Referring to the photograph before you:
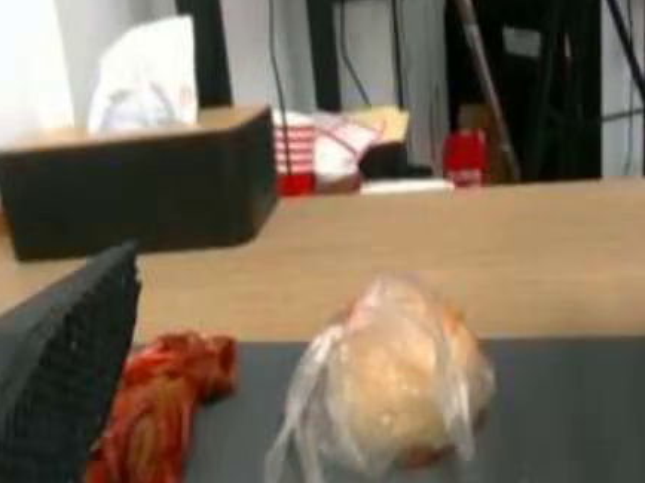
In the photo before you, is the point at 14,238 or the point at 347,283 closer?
the point at 347,283

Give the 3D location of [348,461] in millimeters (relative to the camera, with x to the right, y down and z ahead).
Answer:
(13, 79, 345)

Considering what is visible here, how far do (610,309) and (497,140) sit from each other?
7.073 feet

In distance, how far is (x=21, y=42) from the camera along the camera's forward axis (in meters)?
0.693

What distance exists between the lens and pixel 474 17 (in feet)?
8.116

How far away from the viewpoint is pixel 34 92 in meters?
0.708

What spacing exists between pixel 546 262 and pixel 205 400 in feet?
0.815

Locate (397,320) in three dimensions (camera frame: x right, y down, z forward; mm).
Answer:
(36, 28, 341)

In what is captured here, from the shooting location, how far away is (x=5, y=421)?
0.082 m

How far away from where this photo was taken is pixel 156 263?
2.031ft

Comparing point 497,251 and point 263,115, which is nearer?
point 497,251

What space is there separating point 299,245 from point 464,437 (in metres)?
0.306

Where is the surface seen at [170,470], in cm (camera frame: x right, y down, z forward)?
(-7.3, 8.3, 35.4)

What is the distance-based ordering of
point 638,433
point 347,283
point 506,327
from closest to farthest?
point 638,433 < point 506,327 < point 347,283

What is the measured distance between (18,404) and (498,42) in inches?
100.00

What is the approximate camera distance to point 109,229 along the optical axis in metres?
0.637

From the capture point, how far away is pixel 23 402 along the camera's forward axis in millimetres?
85

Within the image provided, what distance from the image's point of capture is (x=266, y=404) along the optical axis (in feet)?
1.343

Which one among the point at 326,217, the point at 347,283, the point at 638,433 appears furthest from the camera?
the point at 326,217

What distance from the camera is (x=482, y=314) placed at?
0.458 m

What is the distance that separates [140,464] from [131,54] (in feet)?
1.239

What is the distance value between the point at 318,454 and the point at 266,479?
2.8 cm

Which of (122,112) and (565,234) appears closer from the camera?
(565,234)
